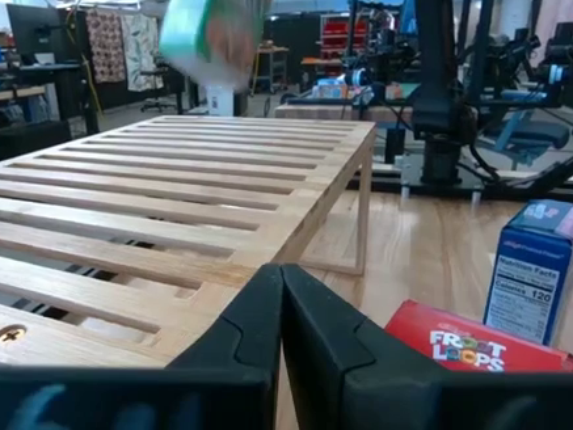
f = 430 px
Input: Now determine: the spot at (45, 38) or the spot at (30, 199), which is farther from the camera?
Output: spot at (45, 38)
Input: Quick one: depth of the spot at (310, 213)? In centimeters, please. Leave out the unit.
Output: 21
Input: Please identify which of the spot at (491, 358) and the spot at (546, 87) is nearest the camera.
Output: spot at (491, 358)
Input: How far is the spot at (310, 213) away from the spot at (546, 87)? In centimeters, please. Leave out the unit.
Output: 169
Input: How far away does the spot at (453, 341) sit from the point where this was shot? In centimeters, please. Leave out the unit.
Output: 19
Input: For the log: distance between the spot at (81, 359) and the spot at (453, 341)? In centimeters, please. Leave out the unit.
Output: 15
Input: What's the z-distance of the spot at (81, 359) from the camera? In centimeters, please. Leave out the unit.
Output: 10
